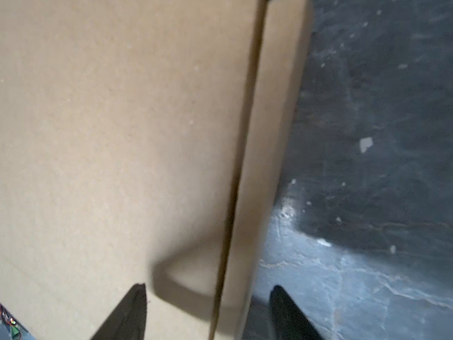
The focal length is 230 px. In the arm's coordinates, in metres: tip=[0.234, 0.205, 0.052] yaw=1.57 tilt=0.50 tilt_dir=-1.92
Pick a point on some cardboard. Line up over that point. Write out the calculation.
Cardboard: at (100, 98)
Going straight down, the gripper lands at: (247, 236)
Error right in the picture: about -0.038 m
Error up in the picture: about 0.072 m
Picture right, in the arm's axes = (cos(yaw), sin(yaw)) = (cos(1.57), sin(1.57)) = (0.001, 1.000)
Picture up, in the arm's axes = (-sin(yaw), cos(yaw)) = (-1.000, 0.001)
Move = error right * picture right + error up * picture up = -0.038 * (0.001, 1.000) + 0.072 * (-1.000, 0.001) = (-0.072, -0.038) m
Goal = tip + move = (0.234, 0.205) + (-0.072, -0.038) = (0.162, 0.167) m
Length of the move = sqrt((-0.072)^2 + (-0.038)^2) = 0.081 m
Lined up already (within 0.02 m)? 0.081 >= 0.02, so no
